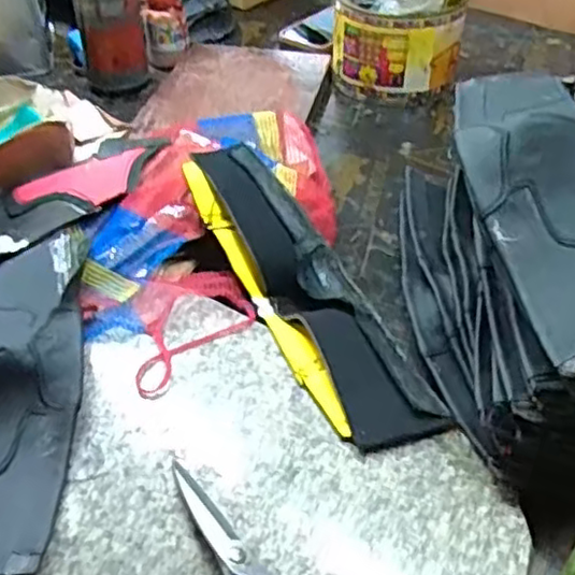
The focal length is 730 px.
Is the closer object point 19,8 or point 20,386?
point 20,386

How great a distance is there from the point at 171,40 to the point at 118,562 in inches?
26.59

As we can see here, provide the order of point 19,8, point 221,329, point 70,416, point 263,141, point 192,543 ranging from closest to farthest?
point 192,543 < point 70,416 < point 221,329 < point 263,141 < point 19,8

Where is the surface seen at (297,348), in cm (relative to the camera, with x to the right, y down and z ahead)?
(0.7, 4.3, 51.4)

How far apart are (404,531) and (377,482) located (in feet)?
0.12

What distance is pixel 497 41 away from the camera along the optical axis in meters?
0.97

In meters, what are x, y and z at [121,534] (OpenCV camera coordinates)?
(-0.094, 0.140, 0.409)

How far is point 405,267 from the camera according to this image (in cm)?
59.7

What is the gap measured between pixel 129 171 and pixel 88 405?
9.95 inches

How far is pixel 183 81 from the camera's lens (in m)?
0.85

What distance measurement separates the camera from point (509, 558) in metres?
0.40

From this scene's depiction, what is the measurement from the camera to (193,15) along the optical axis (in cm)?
94.2

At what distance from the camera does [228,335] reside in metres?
0.53

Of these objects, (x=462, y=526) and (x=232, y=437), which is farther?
(x=232, y=437)

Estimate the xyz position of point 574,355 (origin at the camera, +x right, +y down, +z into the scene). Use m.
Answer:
(0.153, 0.036, 0.388)

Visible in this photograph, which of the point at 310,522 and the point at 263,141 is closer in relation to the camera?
the point at 310,522

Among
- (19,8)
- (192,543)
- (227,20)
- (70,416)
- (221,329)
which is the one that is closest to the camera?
(192,543)

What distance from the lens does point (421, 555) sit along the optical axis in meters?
0.40

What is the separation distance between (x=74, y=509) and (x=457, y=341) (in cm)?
27.6

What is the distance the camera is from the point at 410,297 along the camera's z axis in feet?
1.86

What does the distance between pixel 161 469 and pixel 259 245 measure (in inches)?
7.77

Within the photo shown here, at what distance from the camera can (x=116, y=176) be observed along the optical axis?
0.65m

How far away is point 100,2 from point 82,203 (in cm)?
29.5
